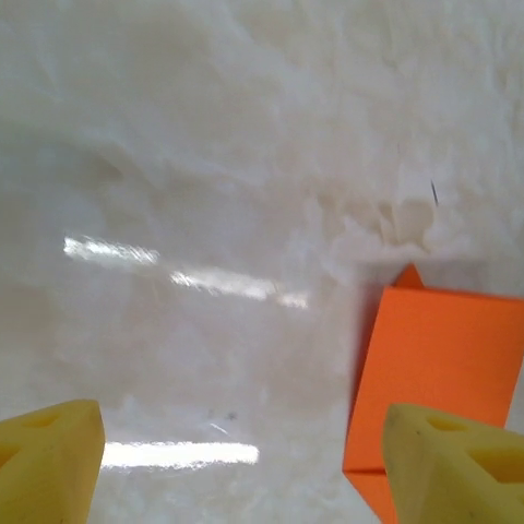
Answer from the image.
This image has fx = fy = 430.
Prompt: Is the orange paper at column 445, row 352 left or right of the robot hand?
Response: From what I can see, right.

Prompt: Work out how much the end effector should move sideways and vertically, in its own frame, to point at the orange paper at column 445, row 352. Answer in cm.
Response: The gripper should go 9.9 cm to the right and 5.8 cm down.

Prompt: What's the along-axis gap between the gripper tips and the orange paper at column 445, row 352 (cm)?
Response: The orange paper at column 445, row 352 is 10.1 cm ahead.

